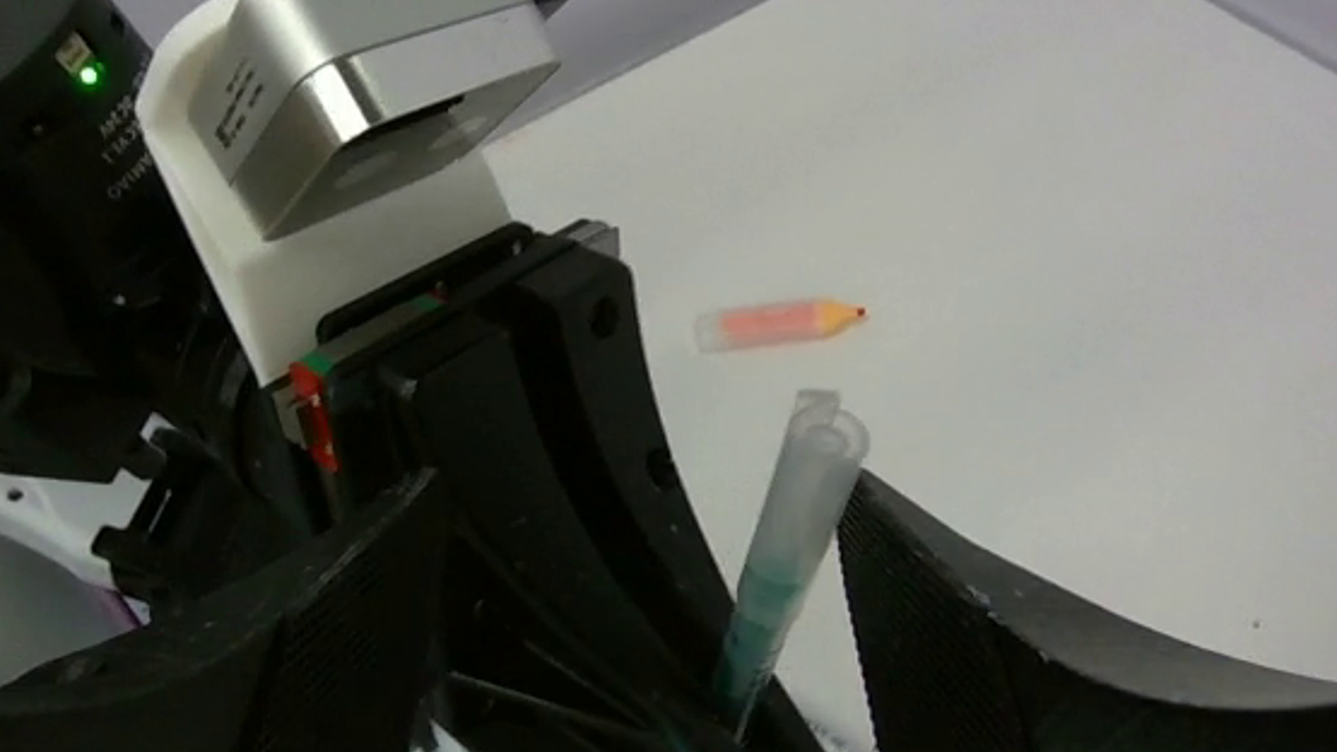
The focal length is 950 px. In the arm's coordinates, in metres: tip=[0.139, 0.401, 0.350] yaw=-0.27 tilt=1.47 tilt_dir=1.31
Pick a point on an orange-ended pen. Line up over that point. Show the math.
Orange-ended pen: pixel (750, 326)
Where the gripper would land: (655, 579)
Offset right in the image ~ 0.035 m
Offset up in the image ~ 0.275 m
Image right, in the arm's axes = (cos(yaw), sin(yaw)) = (cos(-0.27), sin(-0.27)) = (0.964, -0.267)
Image up, in the arm's axes = (-sin(yaw), cos(yaw)) = (0.267, 0.964)
Move = offset right * image right + offset up * image up = 0.035 * (0.964, -0.267) + 0.275 * (0.267, 0.964) = (0.107, 0.256) m
Goal = tip + move = (0.139, 0.401) + (0.107, 0.256) = (0.246, 0.657) m
Length of the move = sqrt(0.107**2 + 0.256**2) = 0.277 m
Lined up to begin with (within 0.02 m)? 0.277 >= 0.02, so no
